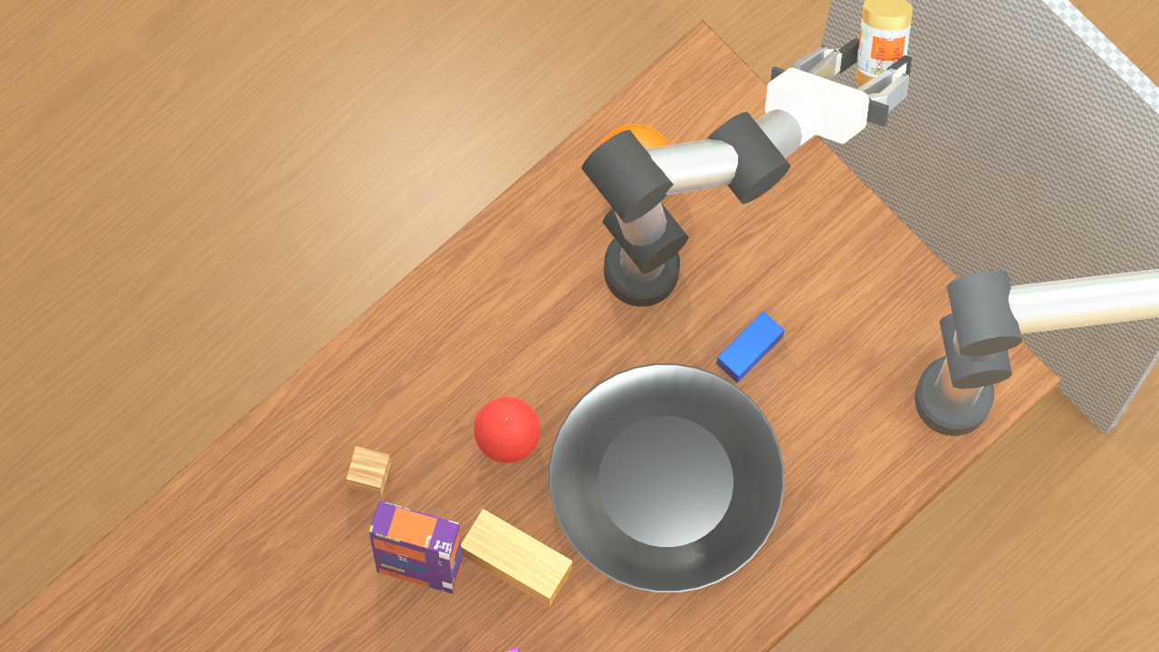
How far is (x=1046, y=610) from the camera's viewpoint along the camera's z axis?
426.6 cm

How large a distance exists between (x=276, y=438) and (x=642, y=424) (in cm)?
37.5

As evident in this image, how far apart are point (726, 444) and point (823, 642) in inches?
33.10

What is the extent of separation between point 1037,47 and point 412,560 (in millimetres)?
886

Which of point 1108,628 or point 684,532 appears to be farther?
point 1108,628

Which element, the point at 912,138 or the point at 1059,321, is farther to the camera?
the point at 912,138

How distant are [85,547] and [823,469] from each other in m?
1.19

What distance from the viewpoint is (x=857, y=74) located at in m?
3.44

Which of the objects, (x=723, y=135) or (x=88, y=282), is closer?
(x=723, y=135)

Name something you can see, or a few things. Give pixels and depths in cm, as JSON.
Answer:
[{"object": "cube", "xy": [368, 471], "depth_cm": 342.8}, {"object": "plate", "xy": [666, 477], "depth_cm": 346.3}]

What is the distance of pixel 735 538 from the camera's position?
11.275 ft

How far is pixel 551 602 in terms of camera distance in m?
3.43

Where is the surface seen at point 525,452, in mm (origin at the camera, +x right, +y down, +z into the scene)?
(-55, 128, 3430)

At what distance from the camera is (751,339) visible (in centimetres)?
348.3

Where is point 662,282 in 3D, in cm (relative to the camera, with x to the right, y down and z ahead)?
(8.5, -4.4, 349.0)

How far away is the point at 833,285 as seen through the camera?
3.53 m

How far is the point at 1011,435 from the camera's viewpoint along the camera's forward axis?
433.2 centimetres

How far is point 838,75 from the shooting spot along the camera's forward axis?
4.18 meters
